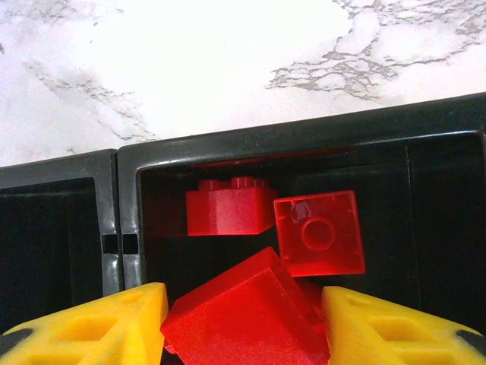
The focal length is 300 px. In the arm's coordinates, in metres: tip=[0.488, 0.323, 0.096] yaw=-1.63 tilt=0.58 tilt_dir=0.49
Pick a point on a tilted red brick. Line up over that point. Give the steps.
Tilted red brick: pixel (250, 312)
Spot straight below the gripper: (244, 300)
Gap right in the picture ~ 0.005 m
Gap up in the picture ~ 0.000 m
Picture right, in the arm's axes = (cos(yaw), sin(yaw)) = (cos(-1.63), sin(-1.63)) = (-0.059, -0.998)
Picture up, in the arm's axes = (-sin(yaw), cos(yaw)) = (0.998, -0.059)
Move = gap right * picture right + gap up * picture up = 0.005 * (-0.059, -0.998) + 0.000 * (0.998, -0.059) = (0.000, -0.005) m
Target = tip + move = (0.488, 0.323) + (0.000, -0.005) = (0.488, 0.318) m
Length of the move = sqrt(0.000**2 + (-0.005)**2) = 0.005 m
Lined up already (within 0.02 m)? 0.005 < 0.02, so yes
